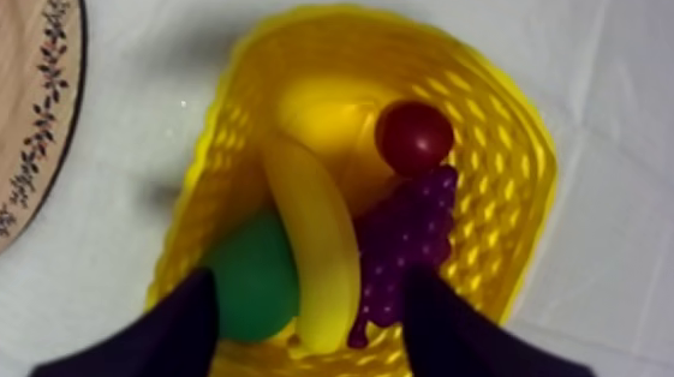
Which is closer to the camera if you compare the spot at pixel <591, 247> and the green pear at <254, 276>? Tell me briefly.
The green pear at <254, 276>, it seems.
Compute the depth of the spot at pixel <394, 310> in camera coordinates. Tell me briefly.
Somewhere near 27.4 cm.
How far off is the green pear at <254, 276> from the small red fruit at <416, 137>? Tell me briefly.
Approximately 12.4 cm.
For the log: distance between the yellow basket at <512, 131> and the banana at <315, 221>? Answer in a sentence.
It's about 12.0 cm.
